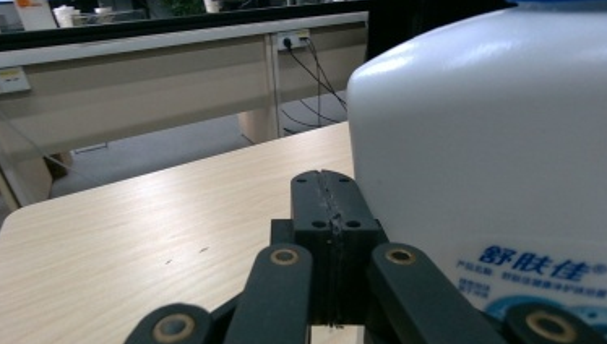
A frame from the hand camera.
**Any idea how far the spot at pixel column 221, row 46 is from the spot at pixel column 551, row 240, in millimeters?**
Roughly 1618 millimeters.

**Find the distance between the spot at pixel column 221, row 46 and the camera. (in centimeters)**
The spot at pixel column 221, row 46 sits about 154.6 centimeters away.

